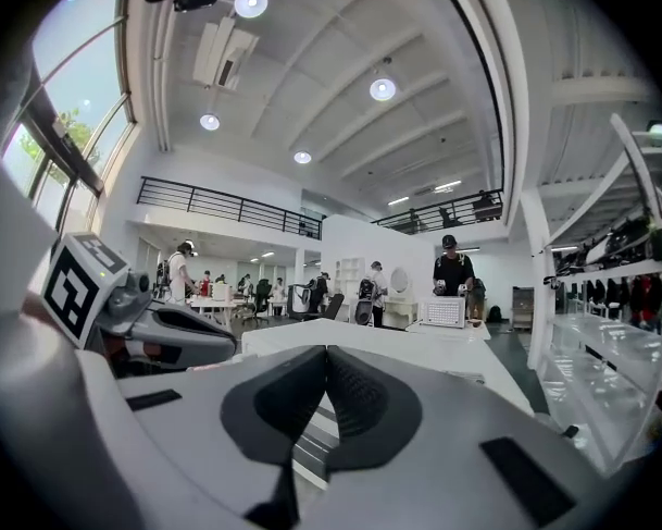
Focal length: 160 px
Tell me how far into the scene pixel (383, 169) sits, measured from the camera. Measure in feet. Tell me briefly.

I'd estimate 19.0 feet.

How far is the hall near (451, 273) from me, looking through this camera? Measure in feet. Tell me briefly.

About 5.9 feet from the camera.

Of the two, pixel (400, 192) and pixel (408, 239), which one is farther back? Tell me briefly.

Farther: pixel (400, 192)

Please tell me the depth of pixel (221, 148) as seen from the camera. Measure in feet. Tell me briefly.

Roughly 13.6 feet from the viewpoint.

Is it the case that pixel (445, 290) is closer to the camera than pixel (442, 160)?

yes

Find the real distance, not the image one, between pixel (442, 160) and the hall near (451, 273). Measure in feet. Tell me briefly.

Roughly 17.9 feet in a straight line.

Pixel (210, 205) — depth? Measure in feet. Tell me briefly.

Roughly 13.4 feet from the viewpoint.

